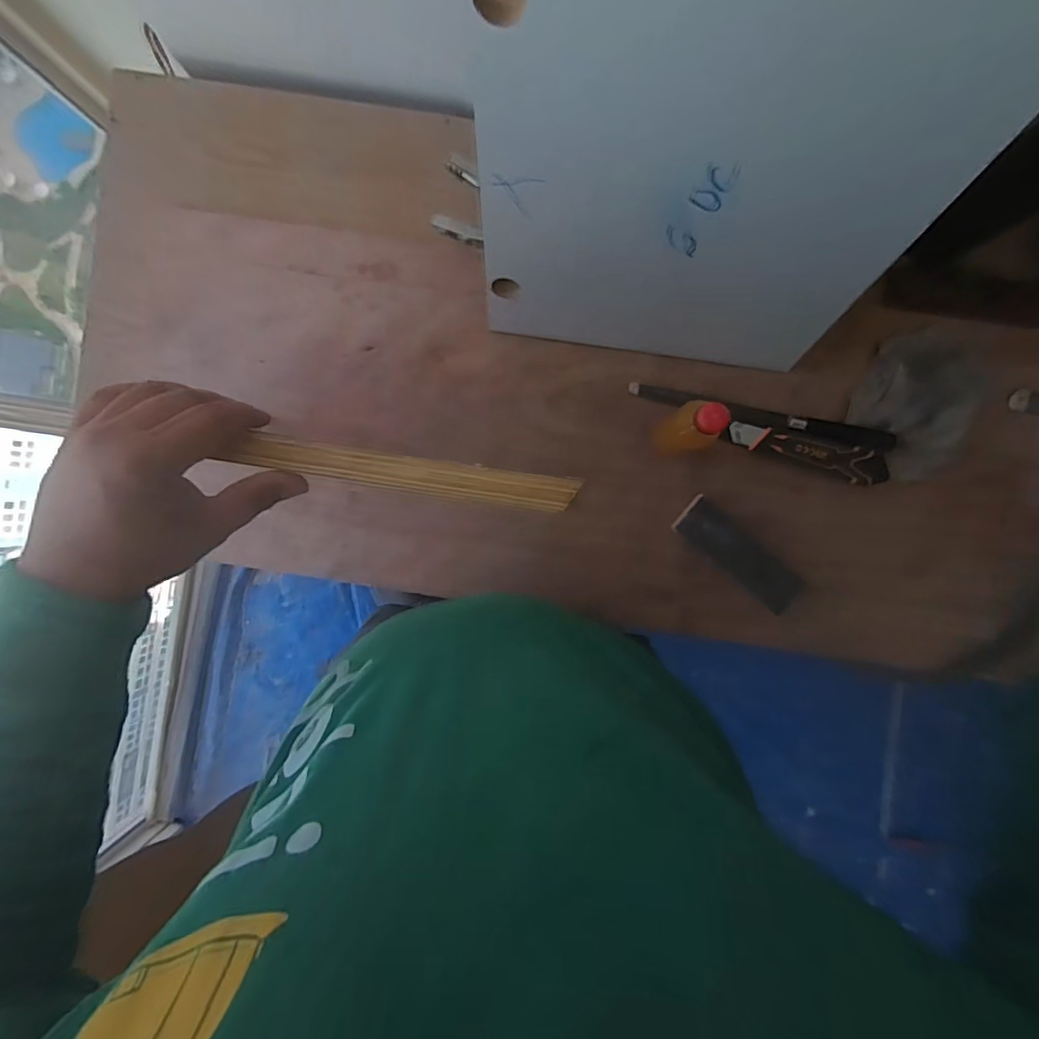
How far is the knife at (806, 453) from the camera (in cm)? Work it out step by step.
Edges: (726, 433), (888, 474)
True size across the view: about 21.3 cm
Size in the image = sqrt((888 - 726)^2 + (474 - 433)^2) = 167 px
Focal length: about 540 px
Distance = focal length * true size / size in the image = 540 * 21.3 / 167 = 68.9 cm
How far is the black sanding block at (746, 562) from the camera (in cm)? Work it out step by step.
Edges: (683, 510), (795, 600)
True size across the view: about 18.6 cm
Size in the image = sqrt((795 - 683)^2 + (600 - 510)^2) = 144 px
Distance = focal length * true size / size in the image = 540 * 18.6 / 144 = 69.8 cm
